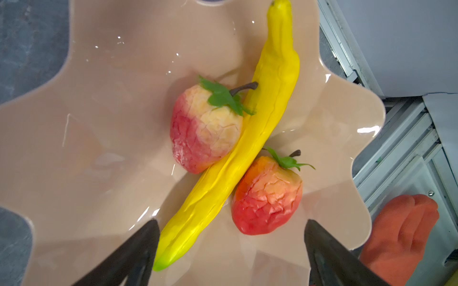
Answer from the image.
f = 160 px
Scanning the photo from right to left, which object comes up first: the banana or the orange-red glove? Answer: The orange-red glove.
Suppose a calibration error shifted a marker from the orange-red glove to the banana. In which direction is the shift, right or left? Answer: Left.
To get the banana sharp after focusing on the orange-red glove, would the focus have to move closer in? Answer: Yes.
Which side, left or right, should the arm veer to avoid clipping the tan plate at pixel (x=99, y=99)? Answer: Right.
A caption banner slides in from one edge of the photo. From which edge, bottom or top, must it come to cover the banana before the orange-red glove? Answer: Top.
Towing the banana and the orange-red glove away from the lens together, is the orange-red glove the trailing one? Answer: No.
